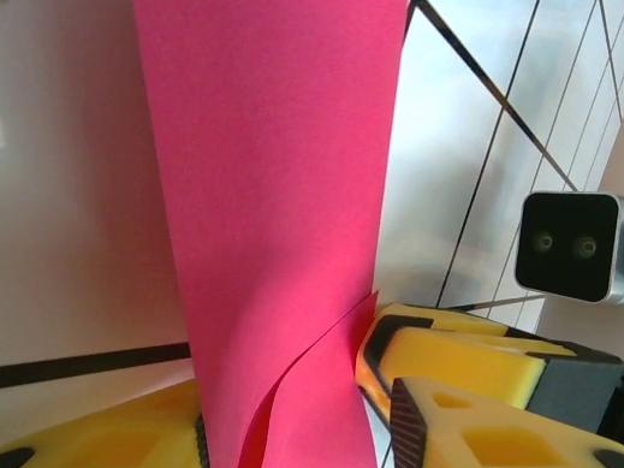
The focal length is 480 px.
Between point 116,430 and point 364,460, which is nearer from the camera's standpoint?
point 116,430

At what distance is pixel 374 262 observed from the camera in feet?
0.511

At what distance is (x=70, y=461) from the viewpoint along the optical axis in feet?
0.206

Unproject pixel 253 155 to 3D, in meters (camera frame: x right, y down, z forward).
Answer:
(-0.012, -0.016, 0.098)

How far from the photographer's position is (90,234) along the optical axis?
3.05 inches

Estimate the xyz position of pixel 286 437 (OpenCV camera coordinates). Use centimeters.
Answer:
(-0.7, 5.6, 13.1)

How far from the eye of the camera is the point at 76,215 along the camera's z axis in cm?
7.5

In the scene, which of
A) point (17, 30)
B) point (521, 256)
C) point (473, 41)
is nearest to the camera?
point (17, 30)

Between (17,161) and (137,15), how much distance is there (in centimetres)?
2.7

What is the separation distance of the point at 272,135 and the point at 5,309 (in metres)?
0.058

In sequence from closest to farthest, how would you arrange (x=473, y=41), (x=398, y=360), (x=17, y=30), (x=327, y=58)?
(x=17, y=30) < (x=327, y=58) < (x=398, y=360) < (x=473, y=41)

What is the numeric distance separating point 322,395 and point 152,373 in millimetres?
61

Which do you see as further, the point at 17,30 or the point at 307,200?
the point at 307,200

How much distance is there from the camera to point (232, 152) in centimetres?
9.3

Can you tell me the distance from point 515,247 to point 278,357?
236 millimetres

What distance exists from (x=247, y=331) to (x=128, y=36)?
0.062 meters

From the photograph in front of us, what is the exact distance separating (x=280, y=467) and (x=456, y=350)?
5.9cm

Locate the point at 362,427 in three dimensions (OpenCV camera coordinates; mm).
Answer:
(18, 68, 168)

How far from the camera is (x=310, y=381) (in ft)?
0.441

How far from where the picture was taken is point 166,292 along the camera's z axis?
0.309 ft

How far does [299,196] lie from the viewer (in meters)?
0.114

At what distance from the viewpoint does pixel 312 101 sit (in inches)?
4.22

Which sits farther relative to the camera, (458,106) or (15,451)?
(458,106)
